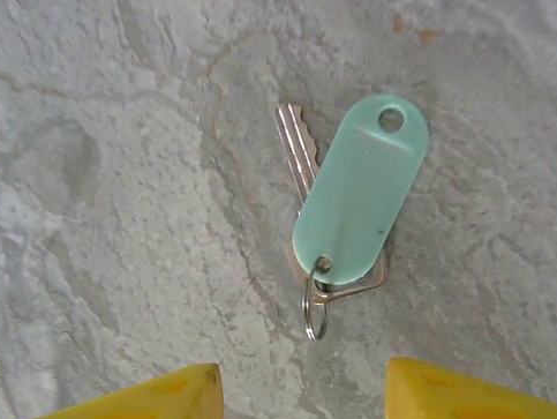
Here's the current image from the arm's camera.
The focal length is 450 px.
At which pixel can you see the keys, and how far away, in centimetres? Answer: (361, 189), 11.3cm
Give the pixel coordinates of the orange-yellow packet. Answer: Orange-yellow packet not found.
